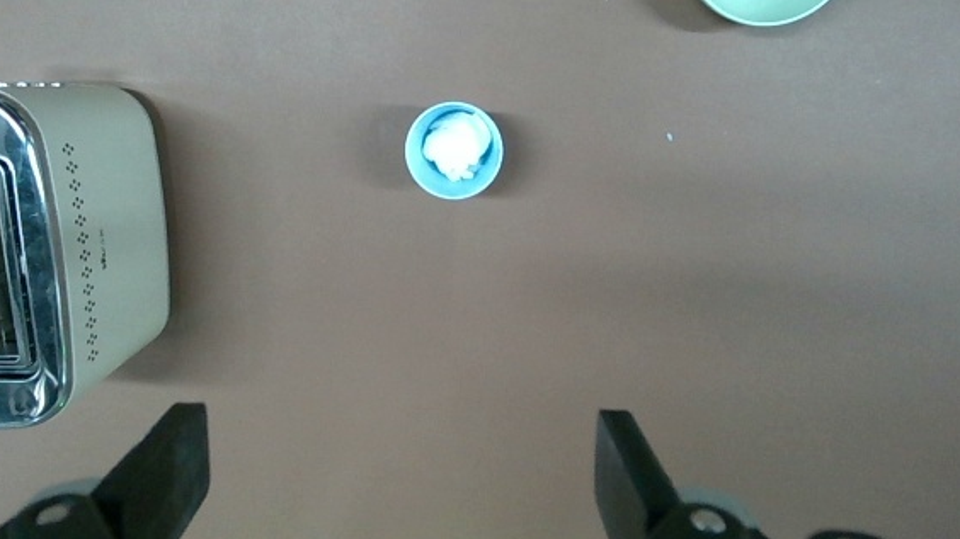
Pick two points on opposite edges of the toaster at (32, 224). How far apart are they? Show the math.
Actual span ~ 26.2 cm
Edges: (32, 82), (32, 424)
Span in the image = 424 - 82 = 342 px
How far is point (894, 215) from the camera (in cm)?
57.8
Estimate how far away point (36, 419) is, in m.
0.501
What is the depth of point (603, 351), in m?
0.616
